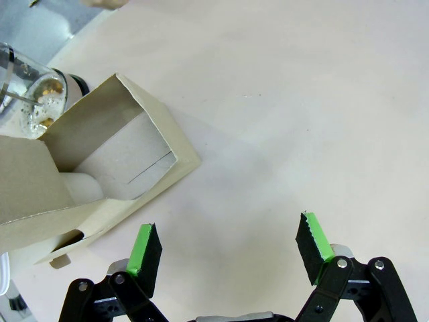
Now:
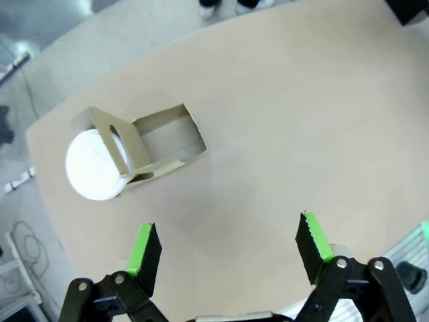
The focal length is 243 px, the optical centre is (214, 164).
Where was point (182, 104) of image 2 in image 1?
[115, 80]
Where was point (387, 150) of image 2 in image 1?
out of view
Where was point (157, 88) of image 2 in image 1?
[101, 77]
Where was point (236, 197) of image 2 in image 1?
[264, 236]
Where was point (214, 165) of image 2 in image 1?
[213, 185]
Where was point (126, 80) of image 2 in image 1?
hidden
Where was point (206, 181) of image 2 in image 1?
[203, 217]
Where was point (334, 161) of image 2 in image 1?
[413, 137]
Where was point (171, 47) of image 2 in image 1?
[116, 15]
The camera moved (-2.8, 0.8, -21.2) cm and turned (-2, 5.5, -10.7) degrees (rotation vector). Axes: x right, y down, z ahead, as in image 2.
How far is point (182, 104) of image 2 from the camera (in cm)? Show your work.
Same point in image 1: (115, 80)
Lens distortion: too large to triangulate
Estimated depth: about 36.9 cm
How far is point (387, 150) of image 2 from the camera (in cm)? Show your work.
Same point in image 1: out of view, so can't triangulate
Estimated depth: about 43.8 cm
